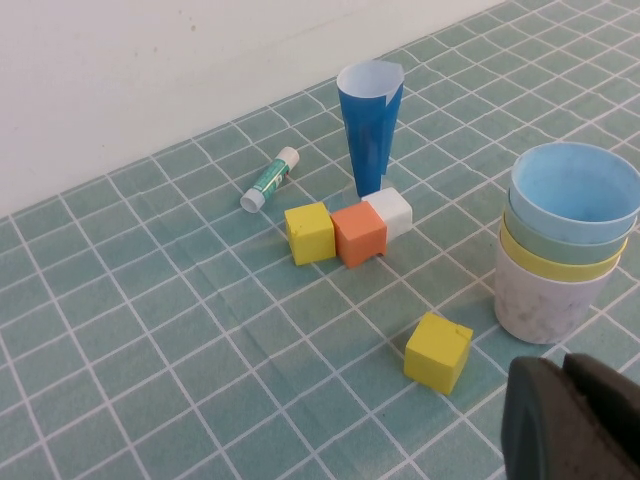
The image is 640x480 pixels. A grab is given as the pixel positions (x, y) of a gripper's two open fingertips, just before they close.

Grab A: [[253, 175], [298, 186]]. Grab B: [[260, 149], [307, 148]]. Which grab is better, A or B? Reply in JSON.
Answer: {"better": "A", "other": "misses"}

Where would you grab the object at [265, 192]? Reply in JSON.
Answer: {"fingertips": [[256, 178], [291, 187]]}

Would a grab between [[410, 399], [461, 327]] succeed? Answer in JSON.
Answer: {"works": false, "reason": "blocked"}

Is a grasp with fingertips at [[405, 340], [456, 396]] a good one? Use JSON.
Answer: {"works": true}

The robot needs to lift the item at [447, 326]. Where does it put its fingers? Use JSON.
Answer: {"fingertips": [[399, 344], [475, 379]]}

